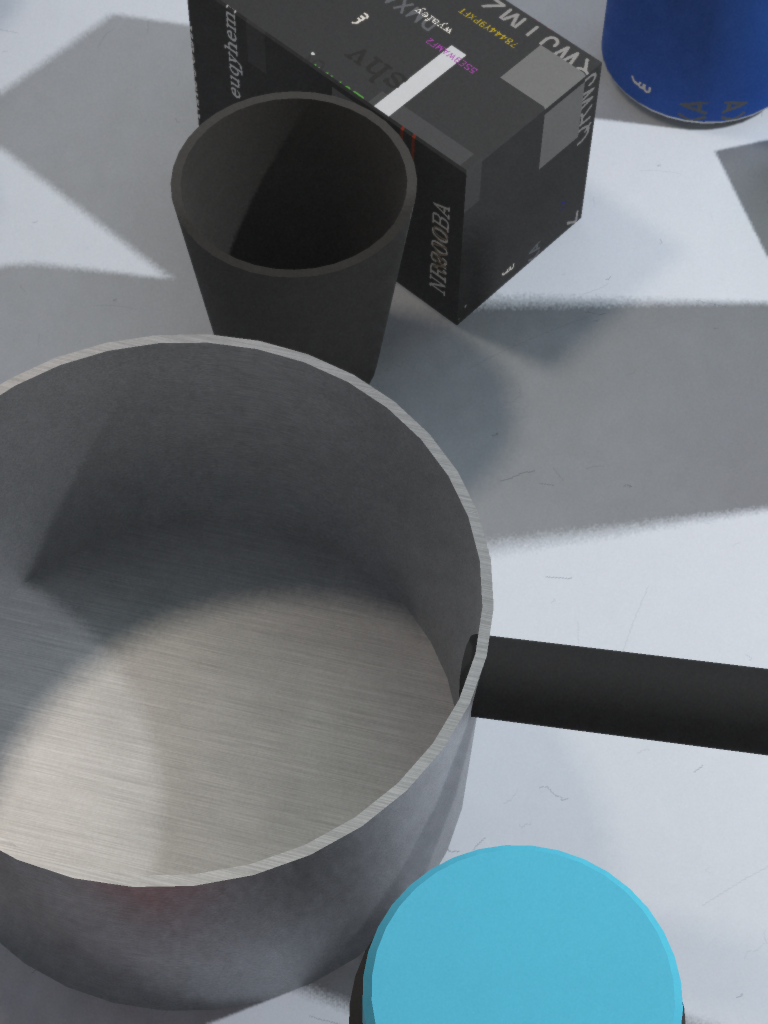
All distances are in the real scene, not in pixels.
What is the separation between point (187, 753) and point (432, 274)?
190 millimetres

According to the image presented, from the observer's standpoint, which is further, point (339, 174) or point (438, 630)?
point (339, 174)

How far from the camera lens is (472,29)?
27.43 inches

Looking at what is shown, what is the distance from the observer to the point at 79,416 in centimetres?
62.2

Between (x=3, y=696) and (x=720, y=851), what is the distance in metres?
0.221

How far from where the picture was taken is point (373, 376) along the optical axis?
71.7 centimetres

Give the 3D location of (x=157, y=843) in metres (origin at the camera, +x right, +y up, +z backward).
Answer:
(-0.066, -0.097, -0.619)

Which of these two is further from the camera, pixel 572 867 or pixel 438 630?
pixel 438 630

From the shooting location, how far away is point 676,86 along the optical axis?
2.505 feet

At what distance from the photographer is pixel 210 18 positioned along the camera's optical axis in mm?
714

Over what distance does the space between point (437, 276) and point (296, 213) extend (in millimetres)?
53

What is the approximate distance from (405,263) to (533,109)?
77mm

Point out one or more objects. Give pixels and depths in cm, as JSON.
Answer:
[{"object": "cup", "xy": [296, 215], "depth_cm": 70.3}]

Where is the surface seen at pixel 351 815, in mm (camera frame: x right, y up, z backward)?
(-10, -90, -625)

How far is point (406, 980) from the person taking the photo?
46.7 centimetres

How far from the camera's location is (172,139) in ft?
2.542

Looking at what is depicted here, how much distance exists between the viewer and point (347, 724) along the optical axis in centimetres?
64.1

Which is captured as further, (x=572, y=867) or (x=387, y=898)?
(x=387, y=898)
